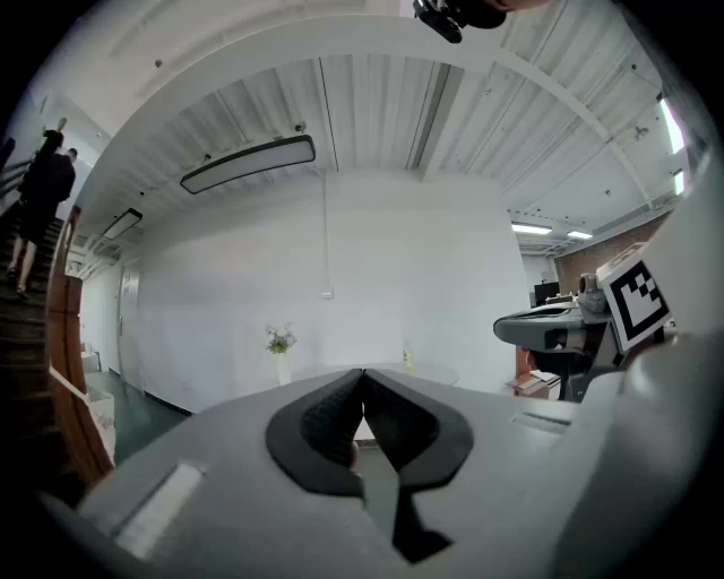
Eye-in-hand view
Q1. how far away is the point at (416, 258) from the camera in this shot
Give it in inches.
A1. Looking through the camera, the point at (416, 258) is about 55.5 in away.

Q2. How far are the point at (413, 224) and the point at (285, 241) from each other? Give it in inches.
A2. The 3D distance between the point at (413, 224) and the point at (285, 241) comes to 46.2 in.

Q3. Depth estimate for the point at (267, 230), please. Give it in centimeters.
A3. The point at (267, 230) is at a depth of 148.4 cm.

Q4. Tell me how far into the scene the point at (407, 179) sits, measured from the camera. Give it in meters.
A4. The point at (407, 179) appears at a camera distance of 1.552 m.

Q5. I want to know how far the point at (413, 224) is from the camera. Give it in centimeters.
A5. From the viewpoint of this photo, the point at (413, 224) is 146.1 cm away.

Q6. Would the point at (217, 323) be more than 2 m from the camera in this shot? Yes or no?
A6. No.

